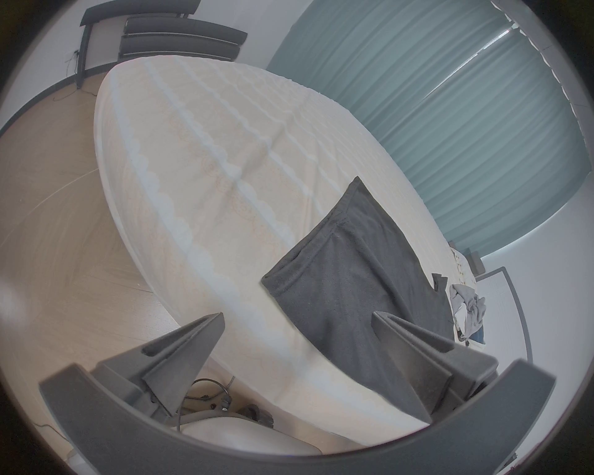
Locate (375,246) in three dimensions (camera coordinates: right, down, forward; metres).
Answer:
(0.120, 0.014, 0.228)

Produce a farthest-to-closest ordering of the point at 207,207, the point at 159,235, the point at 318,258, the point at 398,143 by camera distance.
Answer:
1. the point at 398,143
2. the point at 318,258
3. the point at 207,207
4. the point at 159,235

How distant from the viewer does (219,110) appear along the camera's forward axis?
0.185m

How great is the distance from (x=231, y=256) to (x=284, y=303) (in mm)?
56

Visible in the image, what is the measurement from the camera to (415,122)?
1021 mm

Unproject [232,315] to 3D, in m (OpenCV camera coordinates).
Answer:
(-0.046, 0.056, 0.105)

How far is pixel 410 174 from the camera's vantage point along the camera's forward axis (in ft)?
4.172

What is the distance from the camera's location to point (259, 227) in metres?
0.146

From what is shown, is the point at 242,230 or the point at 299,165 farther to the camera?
the point at 299,165

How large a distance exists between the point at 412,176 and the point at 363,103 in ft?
2.769

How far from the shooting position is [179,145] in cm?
13.1

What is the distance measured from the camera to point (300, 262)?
0.145 meters

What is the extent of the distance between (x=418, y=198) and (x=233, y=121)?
1162 millimetres

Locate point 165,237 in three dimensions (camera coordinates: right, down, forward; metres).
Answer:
(-0.100, 0.000, 0.104)

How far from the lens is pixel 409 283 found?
0.832 feet

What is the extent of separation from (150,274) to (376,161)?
0.714 meters

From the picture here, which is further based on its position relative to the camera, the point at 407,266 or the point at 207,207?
the point at 407,266

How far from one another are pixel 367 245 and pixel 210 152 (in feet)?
0.748

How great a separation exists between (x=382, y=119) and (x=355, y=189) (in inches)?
59.35

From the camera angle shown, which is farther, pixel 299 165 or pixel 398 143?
pixel 398 143

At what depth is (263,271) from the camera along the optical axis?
0.131 metres

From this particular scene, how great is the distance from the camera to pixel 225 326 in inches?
4.00

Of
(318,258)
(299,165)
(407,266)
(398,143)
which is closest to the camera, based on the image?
(318,258)
